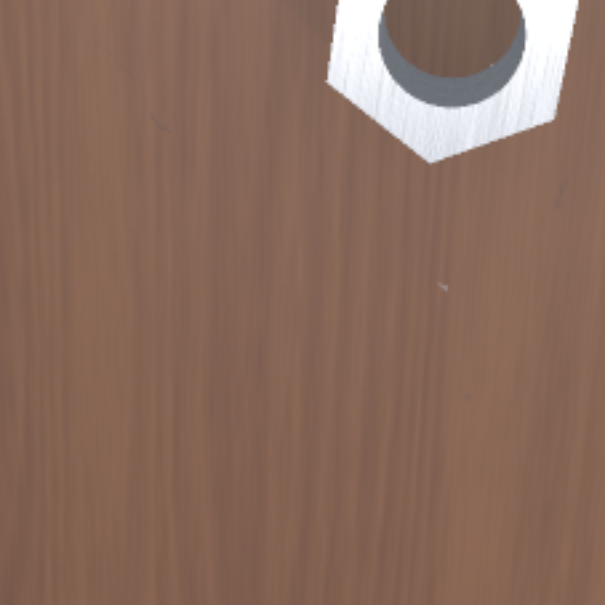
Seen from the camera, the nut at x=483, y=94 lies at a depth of 24.5 centimetres.
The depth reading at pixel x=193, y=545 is 30.5 centimetres.
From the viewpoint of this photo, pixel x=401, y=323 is 28.1 centimetres away.
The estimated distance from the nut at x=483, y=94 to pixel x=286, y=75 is 3.9 centimetres.
